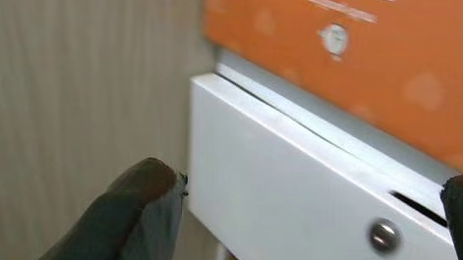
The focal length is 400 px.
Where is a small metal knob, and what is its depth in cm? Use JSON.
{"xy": [384, 236], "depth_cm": 22.8}
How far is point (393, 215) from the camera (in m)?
0.222
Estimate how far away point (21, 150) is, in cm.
27.7
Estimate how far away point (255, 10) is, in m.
0.268
